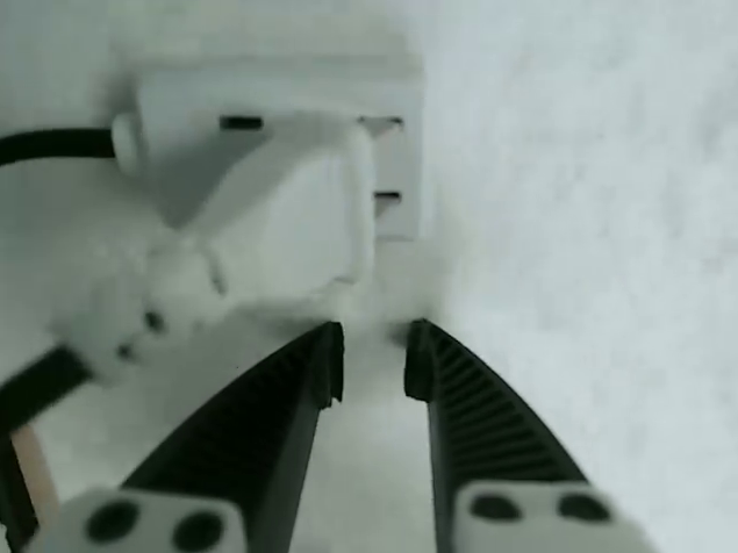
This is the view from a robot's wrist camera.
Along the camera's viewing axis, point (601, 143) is 0.115 m out.
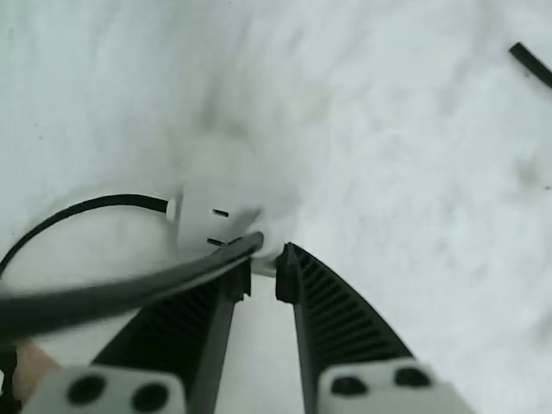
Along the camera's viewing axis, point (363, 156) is 0.156 m out.
